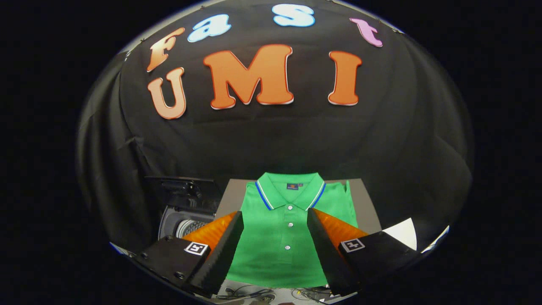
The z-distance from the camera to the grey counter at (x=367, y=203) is 30.5 cm.
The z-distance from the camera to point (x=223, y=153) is 83.6 cm.
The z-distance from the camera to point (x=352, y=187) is 36.0 cm.
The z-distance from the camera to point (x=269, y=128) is 71.6 cm.
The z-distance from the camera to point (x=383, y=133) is 65.8 cm.
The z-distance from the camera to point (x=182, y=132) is 74.9 cm.
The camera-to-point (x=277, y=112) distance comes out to 65.4 cm.
